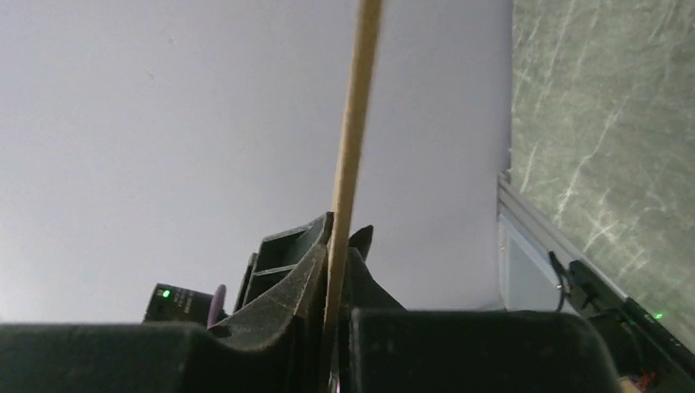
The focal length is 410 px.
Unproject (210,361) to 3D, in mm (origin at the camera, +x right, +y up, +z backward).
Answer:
(-14, -17, -43)

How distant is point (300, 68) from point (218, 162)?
0.569 ft

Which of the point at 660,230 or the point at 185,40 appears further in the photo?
the point at 185,40

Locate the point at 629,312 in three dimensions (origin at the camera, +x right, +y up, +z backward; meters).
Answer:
(0.293, -0.120, -0.419)

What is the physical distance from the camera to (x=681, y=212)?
0.332m

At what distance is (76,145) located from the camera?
53.6 cm

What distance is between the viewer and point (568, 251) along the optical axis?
515 mm

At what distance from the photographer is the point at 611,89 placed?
0.375 metres

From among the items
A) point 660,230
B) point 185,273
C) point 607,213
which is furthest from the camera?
point 185,273

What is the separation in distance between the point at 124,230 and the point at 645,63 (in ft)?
2.166

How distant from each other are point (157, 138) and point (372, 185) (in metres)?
0.304

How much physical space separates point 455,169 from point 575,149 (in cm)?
20.0

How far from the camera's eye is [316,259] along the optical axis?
129 millimetres

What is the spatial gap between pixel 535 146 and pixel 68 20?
1.894 feet

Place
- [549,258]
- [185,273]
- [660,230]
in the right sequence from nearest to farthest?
[660,230]
[549,258]
[185,273]

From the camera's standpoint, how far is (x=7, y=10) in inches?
17.60

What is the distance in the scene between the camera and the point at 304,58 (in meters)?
0.512

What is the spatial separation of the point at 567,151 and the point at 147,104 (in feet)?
1.674

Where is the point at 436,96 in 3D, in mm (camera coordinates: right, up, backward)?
(123, 138, -564)

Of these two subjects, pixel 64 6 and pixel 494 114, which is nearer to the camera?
pixel 64 6

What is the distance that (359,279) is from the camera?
4.01 inches

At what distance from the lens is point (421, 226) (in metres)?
0.677

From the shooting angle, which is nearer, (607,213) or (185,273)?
(607,213)
